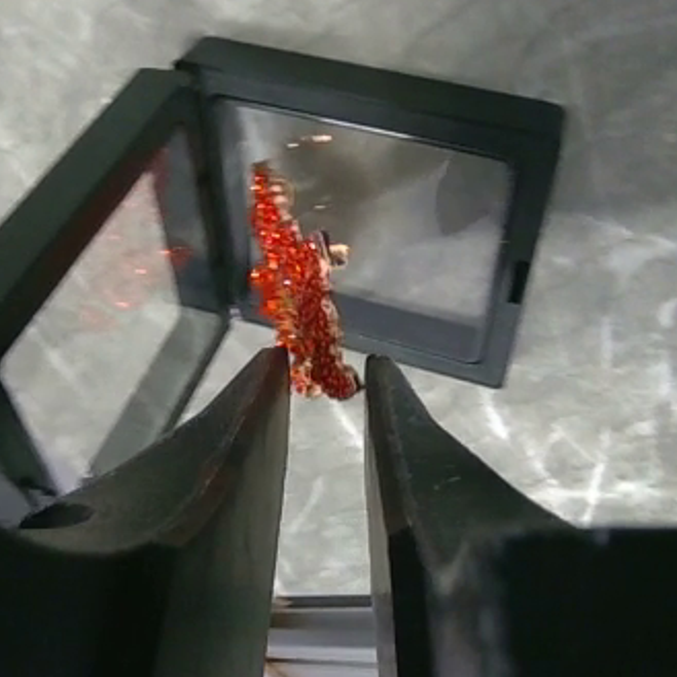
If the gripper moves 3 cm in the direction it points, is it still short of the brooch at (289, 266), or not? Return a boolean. False
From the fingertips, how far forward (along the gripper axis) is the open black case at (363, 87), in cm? 3.1
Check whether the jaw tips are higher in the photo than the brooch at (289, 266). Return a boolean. False
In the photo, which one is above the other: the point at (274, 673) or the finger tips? The finger tips
